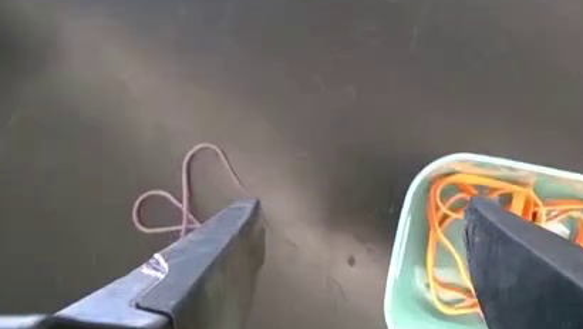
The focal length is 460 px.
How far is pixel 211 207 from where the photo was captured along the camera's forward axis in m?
0.314

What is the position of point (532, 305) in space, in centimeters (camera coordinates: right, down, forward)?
(4.1, 2.4, 7.6)

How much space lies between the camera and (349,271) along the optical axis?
0.293 m

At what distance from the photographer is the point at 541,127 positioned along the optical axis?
270 mm

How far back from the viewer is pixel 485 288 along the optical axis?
9.2 cm

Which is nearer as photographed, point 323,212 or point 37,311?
point 323,212

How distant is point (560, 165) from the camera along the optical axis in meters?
0.267

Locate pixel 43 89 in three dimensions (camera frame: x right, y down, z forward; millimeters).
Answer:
(-177, -55, 343)

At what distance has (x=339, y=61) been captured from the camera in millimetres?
298

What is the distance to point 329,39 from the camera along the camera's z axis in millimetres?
300

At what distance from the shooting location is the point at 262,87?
1.013 ft

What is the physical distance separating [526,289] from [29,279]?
0.350 m

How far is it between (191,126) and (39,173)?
118 millimetres

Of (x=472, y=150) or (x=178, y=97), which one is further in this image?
(x=178, y=97)

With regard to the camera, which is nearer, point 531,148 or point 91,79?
point 531,148

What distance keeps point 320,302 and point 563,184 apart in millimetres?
159

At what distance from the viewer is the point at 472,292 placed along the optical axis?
0.845 ft

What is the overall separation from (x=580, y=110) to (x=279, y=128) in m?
0.188

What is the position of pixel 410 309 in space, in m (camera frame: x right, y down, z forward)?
(0.066, 0.080, 0.253)

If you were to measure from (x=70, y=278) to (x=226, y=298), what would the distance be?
29.6 centimetres

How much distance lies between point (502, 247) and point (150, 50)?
0.295 meters
